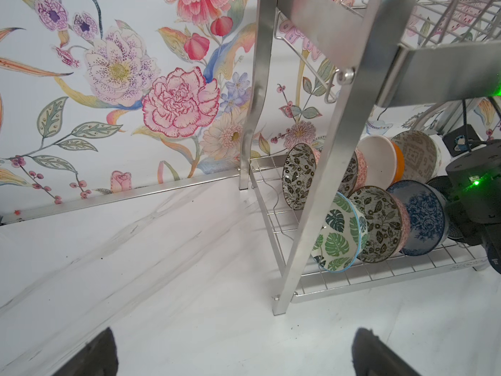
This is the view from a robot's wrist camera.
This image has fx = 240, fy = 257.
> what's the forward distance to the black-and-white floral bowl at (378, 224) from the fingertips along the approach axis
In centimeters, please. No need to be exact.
Looks like 26 cm.
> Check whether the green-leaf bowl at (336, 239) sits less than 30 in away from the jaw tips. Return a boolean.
True
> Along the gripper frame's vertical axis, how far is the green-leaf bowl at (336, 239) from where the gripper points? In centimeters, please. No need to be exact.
In the end effector's frame, the vertical correction needed to align with the green-leaf bowl at (336, 239) is 14 cm down.
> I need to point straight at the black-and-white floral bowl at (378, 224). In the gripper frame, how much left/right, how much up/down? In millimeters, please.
Shift 222 mm to the right and 104 mm down.
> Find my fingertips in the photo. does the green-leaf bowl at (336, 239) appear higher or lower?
In the photo, the green-leaf bowl at (336, 239) appears higher than the fingertips.
